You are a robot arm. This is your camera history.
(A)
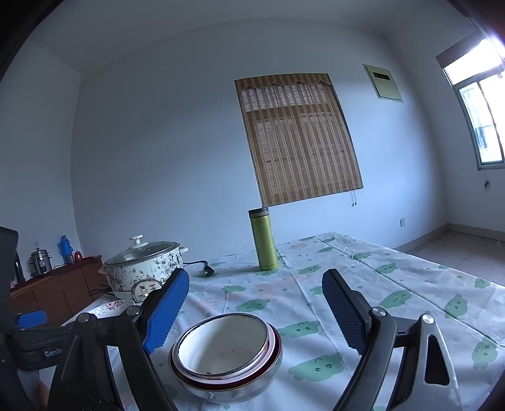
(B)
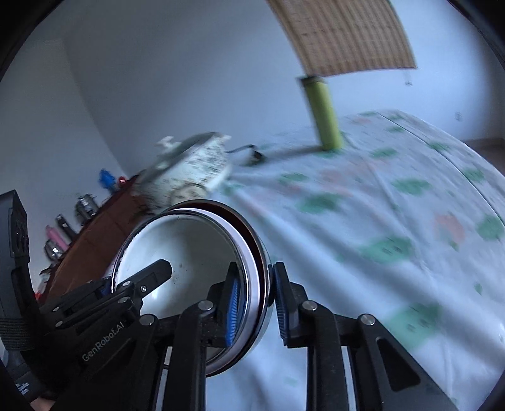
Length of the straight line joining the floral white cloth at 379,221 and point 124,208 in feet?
7.6 feet
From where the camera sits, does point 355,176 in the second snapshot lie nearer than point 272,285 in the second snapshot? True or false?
false
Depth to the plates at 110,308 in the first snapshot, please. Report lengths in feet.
1.1 feet
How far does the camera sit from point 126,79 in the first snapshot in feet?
5.8 feet
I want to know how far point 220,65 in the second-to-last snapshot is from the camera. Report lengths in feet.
5.9 feet
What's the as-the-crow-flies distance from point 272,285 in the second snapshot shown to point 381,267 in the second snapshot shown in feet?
0.5 feet
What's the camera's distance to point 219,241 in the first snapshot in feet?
6.4 feet
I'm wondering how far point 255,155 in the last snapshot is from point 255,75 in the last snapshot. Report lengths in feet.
4.5 feet
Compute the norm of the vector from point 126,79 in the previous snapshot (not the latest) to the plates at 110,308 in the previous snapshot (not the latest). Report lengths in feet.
10.0 feet
